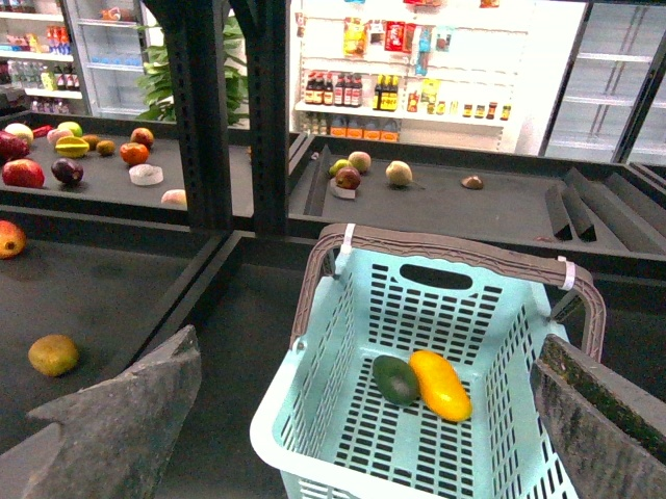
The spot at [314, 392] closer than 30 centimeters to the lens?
Nope
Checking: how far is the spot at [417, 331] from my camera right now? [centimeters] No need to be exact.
It's roughly 67 centimeters from the lens.
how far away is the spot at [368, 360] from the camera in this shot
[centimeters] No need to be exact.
Somewhere near 69 centimeters.
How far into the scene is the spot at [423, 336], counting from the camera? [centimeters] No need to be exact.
It's roughly 67 centimeters from the lens.
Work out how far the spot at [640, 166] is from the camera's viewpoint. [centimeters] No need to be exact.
Somewhere near 146 centimeters.
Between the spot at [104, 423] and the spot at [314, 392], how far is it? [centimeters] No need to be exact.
About 44 centimeters.
